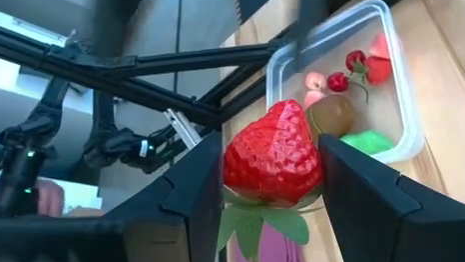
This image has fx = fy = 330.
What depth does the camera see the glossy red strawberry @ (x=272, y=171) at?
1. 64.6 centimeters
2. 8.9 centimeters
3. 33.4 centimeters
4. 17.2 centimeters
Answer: 2
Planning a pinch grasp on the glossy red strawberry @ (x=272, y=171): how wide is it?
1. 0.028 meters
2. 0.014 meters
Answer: 1
